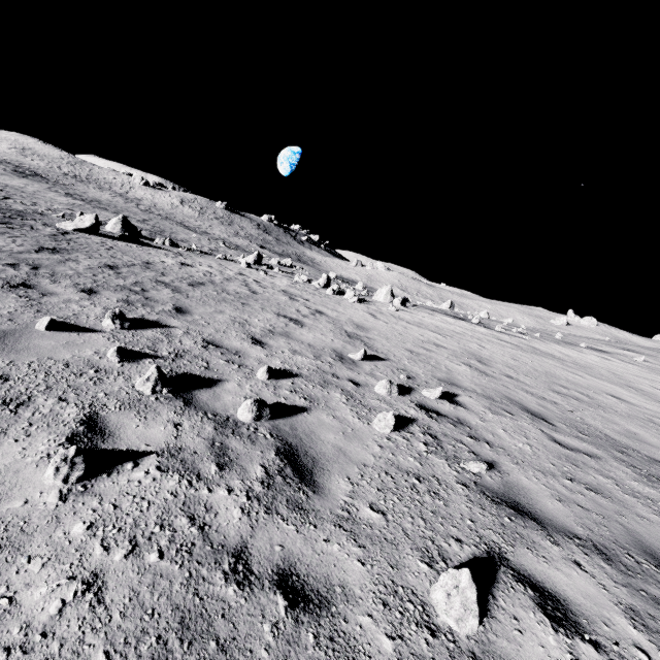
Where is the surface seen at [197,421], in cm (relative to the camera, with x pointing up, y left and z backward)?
(-102, 148, -369)

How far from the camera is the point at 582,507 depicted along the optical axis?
4.01m

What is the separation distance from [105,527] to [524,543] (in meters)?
3.56

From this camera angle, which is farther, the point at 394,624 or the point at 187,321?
the point at 187,321

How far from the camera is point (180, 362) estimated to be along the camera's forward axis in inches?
200

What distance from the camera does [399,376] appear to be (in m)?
7.18

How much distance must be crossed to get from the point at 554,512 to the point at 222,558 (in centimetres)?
368

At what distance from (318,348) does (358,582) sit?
5603mm

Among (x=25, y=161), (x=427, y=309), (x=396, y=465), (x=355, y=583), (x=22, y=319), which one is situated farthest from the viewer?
(x=25, y=161)

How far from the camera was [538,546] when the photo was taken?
125 inches

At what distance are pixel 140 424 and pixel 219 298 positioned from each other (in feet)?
24.7

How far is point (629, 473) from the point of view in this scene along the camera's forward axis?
536cm

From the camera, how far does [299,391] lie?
5160 millimetres

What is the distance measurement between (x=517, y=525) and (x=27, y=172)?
7413cm

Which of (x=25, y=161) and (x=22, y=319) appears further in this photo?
(x=25, y=161)

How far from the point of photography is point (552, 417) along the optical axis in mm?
7141

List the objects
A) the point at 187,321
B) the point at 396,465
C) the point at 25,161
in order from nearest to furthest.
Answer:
the point at 396,465, the point at 187,321, the point at 25,161

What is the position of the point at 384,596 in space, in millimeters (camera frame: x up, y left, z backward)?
(-1837, -373, -2273)

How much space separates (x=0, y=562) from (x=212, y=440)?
1692mm

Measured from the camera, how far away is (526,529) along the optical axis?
3.35 m

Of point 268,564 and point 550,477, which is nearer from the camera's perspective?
point 268,564

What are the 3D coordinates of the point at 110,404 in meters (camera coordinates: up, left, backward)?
(-0.81, 2.37, -3.57)

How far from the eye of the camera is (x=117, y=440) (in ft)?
10.0
